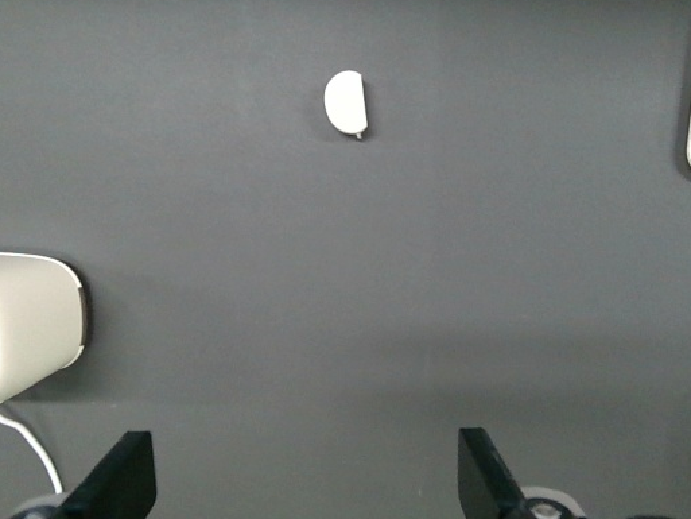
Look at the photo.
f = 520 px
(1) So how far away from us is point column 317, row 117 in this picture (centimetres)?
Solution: 57.9cm
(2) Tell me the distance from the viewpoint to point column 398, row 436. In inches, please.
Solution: 24.8in
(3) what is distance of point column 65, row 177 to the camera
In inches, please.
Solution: 23.5in
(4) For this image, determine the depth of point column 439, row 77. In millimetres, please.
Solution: 568mm
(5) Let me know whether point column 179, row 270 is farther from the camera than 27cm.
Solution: yes
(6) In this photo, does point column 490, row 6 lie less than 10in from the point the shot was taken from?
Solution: no
